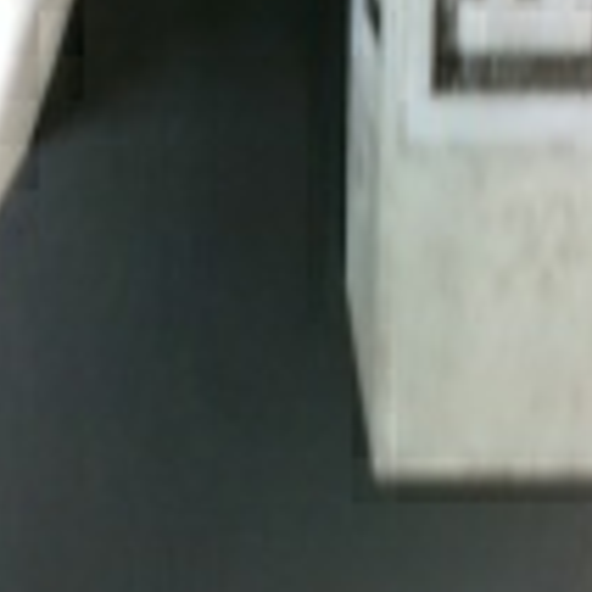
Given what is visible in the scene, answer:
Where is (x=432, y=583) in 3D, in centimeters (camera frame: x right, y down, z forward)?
(1.9, 2.2, 12.2)

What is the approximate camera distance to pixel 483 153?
0.266ft

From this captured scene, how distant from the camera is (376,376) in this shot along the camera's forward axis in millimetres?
85

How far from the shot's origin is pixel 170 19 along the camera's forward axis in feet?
0.349

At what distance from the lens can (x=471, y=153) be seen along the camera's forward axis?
8.1 centimetres

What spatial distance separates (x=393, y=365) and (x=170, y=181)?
0.038m

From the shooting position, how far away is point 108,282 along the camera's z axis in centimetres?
11.2

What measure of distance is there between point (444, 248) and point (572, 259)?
0.040 feet

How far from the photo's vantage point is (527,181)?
8.2cm

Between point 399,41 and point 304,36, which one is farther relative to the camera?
point 304,36

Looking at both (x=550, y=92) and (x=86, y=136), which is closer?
(x=550, y=92)

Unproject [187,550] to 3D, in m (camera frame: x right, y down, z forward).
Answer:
(-0.015, 0.019, 0.120)

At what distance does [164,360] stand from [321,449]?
0.022 metres

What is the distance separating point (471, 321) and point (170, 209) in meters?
0.043

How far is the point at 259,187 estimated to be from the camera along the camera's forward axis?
0.111m

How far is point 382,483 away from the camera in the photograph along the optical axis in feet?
0.391

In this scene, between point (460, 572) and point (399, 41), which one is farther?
point (460, 572)

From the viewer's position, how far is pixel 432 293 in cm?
8.3

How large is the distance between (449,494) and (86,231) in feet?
0.170

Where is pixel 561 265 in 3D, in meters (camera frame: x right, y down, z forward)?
(0.025, -0.002, 0.083)
